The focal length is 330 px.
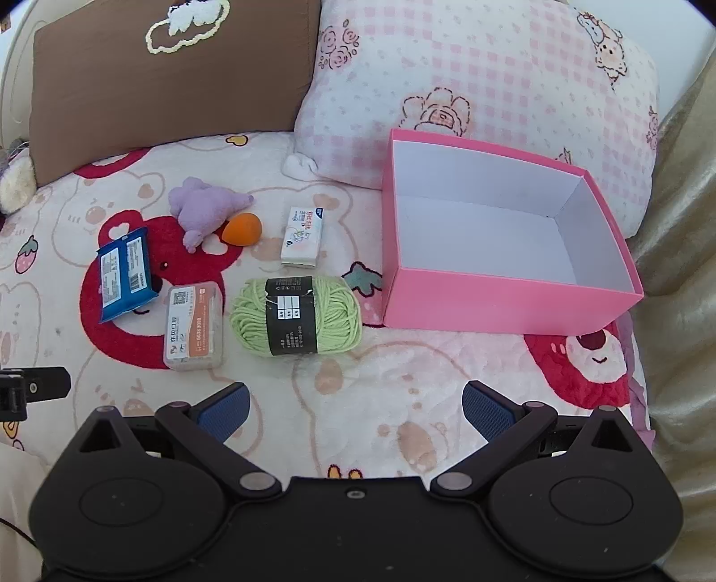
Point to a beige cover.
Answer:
(685, 269)

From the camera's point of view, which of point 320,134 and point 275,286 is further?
point 320,134

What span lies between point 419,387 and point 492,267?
0.189 m

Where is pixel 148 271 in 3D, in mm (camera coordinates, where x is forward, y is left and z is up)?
(349, 251, 48)

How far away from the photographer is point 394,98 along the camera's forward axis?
375mm

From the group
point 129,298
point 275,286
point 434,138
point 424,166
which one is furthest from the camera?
point 424,166

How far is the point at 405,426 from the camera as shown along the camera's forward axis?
30.3cm

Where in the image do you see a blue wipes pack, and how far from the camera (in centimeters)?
(125,273), 33.9 centimeters

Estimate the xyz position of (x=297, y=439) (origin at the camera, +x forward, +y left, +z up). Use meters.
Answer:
(0.292, 0.053, -0.120)

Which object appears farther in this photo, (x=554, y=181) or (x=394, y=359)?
(x=554, y=181)

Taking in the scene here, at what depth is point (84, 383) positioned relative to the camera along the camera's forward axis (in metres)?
0.285

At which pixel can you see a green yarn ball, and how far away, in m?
(296, 316), 0.282 m

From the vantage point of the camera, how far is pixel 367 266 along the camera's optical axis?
0.388 m

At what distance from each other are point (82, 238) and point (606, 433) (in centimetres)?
60.1

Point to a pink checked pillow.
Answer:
(470, 85)

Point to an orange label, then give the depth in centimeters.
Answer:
(193, 326), 31.0 centimeters

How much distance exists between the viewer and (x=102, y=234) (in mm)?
386

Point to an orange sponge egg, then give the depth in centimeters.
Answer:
(242, 228), 37.4 centimeters

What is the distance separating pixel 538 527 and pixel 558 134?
0.523 m

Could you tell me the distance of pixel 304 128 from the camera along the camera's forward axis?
41.1 centimetres

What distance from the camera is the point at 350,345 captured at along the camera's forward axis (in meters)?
0.309

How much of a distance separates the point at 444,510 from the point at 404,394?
0.898 feet

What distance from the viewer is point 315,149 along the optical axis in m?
0.415
